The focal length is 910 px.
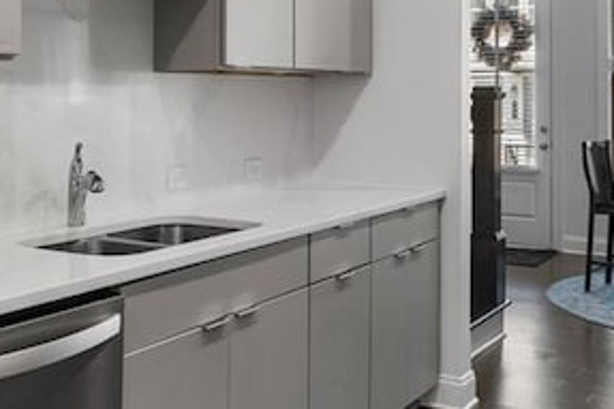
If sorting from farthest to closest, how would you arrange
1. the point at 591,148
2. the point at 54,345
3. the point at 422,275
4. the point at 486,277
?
the point at 591,148 → the point at 486,277 → the point at 422,275 → the point at 54,345

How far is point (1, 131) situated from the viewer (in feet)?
8.25

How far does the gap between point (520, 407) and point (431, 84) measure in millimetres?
1403

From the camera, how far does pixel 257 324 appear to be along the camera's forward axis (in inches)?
103

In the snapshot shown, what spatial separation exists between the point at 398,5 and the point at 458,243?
103cm

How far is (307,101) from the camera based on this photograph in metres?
4.12

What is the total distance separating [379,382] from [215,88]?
1242mm

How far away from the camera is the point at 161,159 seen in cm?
322

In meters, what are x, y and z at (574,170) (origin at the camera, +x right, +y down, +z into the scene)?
(2.17, -0.30, 7.77)

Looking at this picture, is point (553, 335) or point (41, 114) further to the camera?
point (553, 335)

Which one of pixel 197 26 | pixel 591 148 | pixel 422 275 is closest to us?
pixel 197 26

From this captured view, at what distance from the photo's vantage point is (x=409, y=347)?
12.0 feet

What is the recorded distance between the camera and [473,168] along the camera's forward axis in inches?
202

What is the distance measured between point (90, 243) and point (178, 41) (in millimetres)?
815

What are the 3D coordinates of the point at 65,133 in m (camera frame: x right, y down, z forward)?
(-0.75, -0.22, 2.76)

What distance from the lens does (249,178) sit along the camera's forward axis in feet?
12.2

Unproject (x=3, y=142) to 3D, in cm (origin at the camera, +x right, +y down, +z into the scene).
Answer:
(-86, -17, 252)

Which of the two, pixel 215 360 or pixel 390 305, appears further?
pixel 390 305

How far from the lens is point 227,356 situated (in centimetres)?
248

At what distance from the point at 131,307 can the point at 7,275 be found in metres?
0.30

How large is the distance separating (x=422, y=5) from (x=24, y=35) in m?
1.86

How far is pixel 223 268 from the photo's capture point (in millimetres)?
2428
